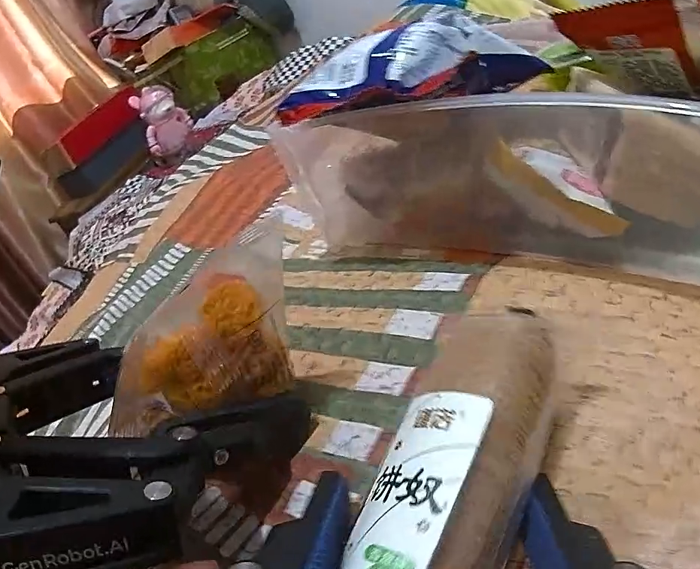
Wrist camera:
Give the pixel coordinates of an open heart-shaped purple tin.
I can't tell, because I don't see any open heart-shaped purple tin.
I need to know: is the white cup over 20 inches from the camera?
No white cup in view, so I can't say.
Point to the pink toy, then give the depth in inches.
column 163, row 110, 40.7 inches
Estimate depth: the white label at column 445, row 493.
Approximately 3.3 inches
